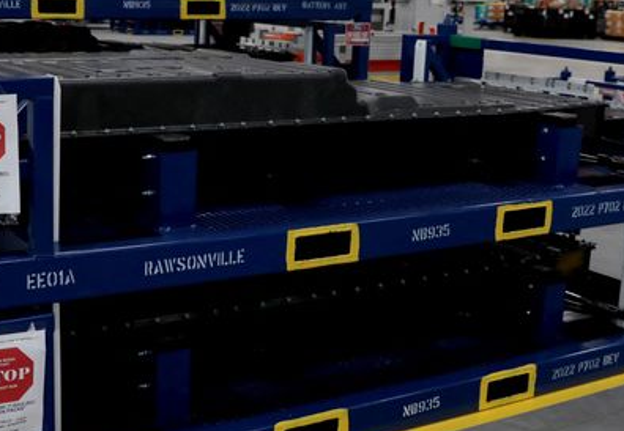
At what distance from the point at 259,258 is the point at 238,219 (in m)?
0.23

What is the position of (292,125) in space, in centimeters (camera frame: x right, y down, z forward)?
(-7, -30, 311)

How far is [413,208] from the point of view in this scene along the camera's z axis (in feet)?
11.2

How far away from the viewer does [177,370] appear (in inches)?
123

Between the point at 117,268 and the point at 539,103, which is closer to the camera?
the point at 117,268

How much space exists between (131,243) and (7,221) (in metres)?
0.52

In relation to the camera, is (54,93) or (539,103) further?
(539,103)

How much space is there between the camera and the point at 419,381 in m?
3.68

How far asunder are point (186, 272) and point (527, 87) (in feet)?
9.39

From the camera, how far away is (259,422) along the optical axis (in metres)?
3.23

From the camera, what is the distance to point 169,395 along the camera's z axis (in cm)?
314

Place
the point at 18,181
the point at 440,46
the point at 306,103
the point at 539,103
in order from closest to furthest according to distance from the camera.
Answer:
the point at 18,181 < the point at 306,103 < the point at 539,103 < the point at 440,46

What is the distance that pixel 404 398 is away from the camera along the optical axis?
352 cm

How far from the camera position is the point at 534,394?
157 inches

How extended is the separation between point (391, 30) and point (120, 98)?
51.7ft

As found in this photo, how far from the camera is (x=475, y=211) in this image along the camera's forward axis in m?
3.44

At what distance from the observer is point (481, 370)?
3.81 metres

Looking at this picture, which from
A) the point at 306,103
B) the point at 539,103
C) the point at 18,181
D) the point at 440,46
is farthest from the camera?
the point at 440,46

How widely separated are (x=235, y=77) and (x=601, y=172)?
6.69ft

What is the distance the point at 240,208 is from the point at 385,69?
45.9 feet

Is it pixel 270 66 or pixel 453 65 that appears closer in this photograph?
pixel 270 66

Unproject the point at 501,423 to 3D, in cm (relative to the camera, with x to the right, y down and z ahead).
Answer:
(72, 80, 376)

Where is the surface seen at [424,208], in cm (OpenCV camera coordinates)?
(40, -3, 344)
